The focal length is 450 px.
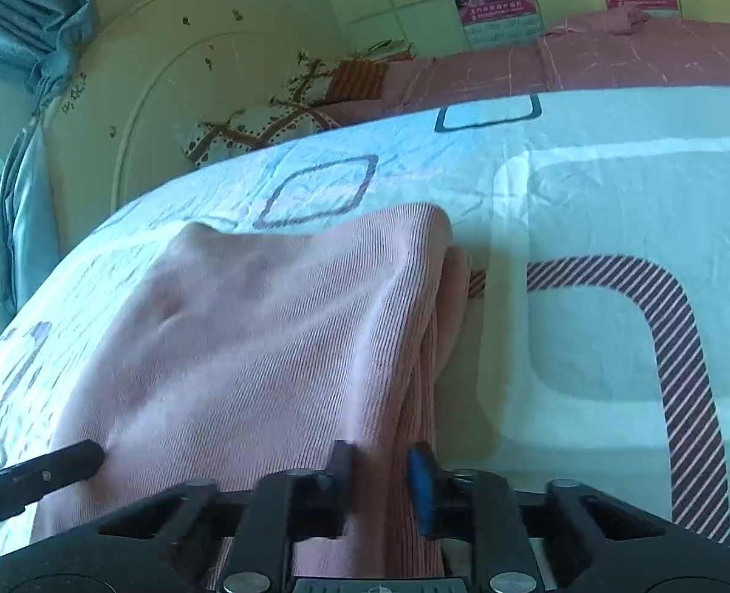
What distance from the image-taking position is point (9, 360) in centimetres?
41.8

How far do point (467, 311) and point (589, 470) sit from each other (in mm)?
113

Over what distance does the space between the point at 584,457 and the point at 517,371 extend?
55 millimetres

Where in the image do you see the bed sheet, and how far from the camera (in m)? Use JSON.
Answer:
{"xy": [653, 263], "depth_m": 0.214}

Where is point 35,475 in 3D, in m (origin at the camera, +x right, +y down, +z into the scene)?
(-0.154, 0.077, 0.156)

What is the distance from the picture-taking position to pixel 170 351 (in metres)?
0.233

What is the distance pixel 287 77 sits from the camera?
5.170ft

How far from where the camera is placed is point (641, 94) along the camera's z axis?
1.168 feet

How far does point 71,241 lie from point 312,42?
4.810 ft

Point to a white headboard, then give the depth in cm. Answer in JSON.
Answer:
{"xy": [168, 76], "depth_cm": 106.2}

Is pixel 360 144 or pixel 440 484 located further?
pixel 360 144

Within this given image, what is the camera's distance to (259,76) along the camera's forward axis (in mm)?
1425

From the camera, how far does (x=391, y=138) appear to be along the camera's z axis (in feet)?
1.466

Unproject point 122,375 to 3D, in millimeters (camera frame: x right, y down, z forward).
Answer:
(-137, 41, 227)

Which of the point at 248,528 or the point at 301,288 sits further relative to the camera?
the point at 301,288

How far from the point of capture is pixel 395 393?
143 millimetres

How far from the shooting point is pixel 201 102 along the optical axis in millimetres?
1180

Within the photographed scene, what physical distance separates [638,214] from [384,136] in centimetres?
28.4

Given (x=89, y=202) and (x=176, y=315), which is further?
(x=89, y=202)
